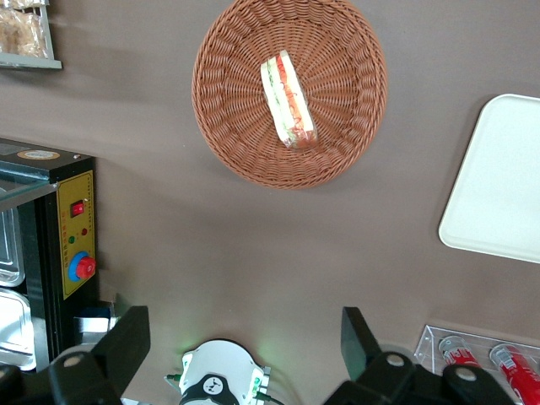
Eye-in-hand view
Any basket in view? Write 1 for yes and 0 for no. 1
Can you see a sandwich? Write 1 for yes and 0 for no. 1
